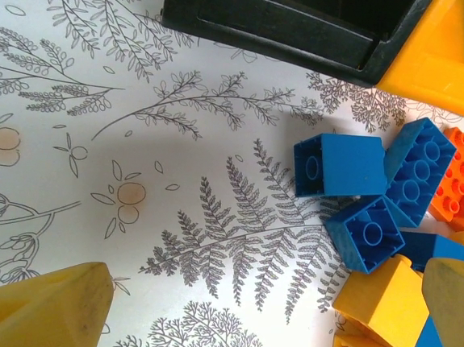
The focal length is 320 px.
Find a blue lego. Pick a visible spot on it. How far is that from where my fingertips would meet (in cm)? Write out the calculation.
Where the fingertips would meet: pixel (266, 274), depth ≈ 9.4 cm
Blue lego: pixel (365, 233), depth ≈ 17.9 cm
Ahead = object depth − fingertip depth = 17.9 − 9.4 = 8.5 cm
Right of the fingertips ≈ 5.8 cm
Down from the fingertips ≈ 0.8 cm
Straight-line distance = √(ahead² + right² + down²) = √(8.5² + 5.8² + 0.8²) = 10.3 cm
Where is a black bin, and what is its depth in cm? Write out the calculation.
Location: (340, 22)
Opposite edges: (165, 26), (414, 26)
Span in the image = 414 − 165 = 249 px
True span ≈ 12.2 cm
Depth = focal length × true span ÷ span in the image = 320 × 12.2 ÷ 249 = 15.7 cm
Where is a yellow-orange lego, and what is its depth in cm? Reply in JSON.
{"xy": [382, 302], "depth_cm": 15.7}
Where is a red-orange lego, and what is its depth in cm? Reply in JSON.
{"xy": [453, 187], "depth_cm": 21.5}
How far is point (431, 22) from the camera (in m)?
0.156
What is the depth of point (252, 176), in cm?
17.6
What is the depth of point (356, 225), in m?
0.175
